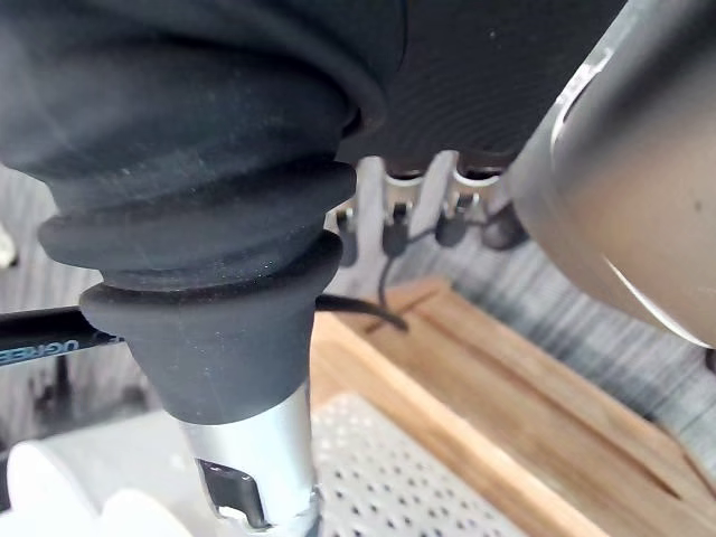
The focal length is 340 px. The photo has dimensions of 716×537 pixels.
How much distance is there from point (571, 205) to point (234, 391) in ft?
0.578

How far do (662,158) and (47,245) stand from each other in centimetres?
16.8

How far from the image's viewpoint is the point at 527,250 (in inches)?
20.88

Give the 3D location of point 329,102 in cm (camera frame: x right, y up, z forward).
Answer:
(-0.3, 2.5, 4.7)

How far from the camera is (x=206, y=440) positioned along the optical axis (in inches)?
2.56

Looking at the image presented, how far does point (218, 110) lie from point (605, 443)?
43.5 centimetres

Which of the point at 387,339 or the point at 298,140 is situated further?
the point at 387,339

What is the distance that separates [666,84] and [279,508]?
16.7 cm

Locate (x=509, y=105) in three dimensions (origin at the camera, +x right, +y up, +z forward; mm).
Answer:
(33, 36, 69)

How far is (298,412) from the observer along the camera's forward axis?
7.1cm

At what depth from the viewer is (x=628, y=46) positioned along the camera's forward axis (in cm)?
12.5

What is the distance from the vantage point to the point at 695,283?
0.121 meters

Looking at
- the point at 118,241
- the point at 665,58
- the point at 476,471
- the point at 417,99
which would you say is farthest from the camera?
the point at 476,471

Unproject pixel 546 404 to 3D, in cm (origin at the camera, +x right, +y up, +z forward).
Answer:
(20.3, -12.6, 34.9)

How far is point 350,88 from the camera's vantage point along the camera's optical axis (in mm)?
49

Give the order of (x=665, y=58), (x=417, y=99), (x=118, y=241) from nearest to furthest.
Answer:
(x=118, y=241) < (x=417, y=99) < (x=665, y=58)

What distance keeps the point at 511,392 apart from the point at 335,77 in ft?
1.191

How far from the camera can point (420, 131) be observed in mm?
75

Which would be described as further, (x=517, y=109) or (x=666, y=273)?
(x=666, y=273)

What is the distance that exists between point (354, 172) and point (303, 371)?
0.041m

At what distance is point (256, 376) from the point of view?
60 mm

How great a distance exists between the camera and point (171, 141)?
3.7 cm
